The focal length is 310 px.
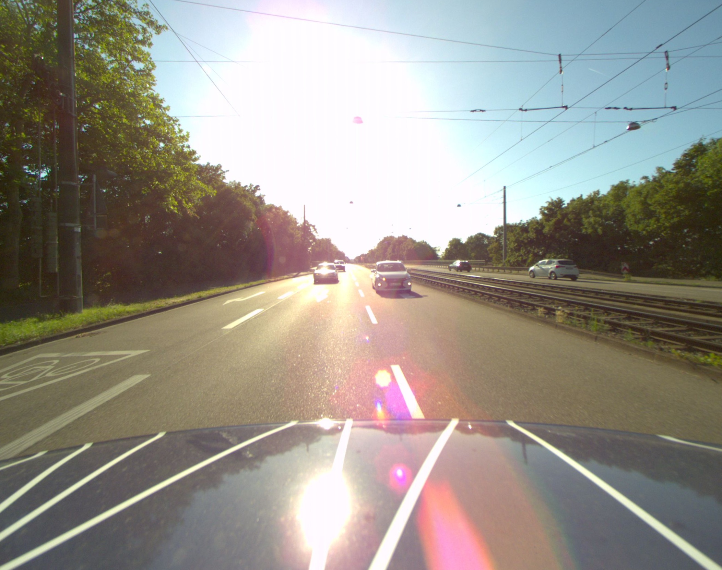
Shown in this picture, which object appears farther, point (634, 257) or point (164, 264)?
point (634, 257)

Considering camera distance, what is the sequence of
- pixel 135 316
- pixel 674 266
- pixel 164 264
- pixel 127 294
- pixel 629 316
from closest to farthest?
1. pixel 629 316
2. pixel 135 316
3. pixel 127 294
4. pixel 164 264
5. pixel 674 266

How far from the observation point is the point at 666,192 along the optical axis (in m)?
23.1

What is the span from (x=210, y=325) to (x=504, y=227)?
45905 millimetres

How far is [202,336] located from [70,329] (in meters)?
3.31

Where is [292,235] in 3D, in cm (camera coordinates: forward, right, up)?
(4586, -1049, 744)

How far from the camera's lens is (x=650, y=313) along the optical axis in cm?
822

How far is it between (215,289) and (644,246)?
35.3m

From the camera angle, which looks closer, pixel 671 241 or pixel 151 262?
pixel 151 262

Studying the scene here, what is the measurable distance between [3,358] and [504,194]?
166ft

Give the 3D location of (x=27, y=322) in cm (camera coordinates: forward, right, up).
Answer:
(869, -961, -106)

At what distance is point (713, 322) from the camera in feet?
25.2

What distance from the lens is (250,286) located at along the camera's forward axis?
20193 mm

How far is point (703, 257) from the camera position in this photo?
889 inches

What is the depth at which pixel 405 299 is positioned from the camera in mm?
12909

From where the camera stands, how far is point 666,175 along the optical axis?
1136 inches

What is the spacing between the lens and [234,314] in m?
10.1

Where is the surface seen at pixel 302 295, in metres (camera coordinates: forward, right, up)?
(15.38, -2.94, -0.50)

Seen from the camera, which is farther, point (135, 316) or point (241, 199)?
point (241, 199)

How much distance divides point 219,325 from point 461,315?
676 centimetres

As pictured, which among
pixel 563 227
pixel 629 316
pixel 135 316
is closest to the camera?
pixel 629 316

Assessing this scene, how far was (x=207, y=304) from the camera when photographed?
12.8m

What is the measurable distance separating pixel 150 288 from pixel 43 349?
510 inches
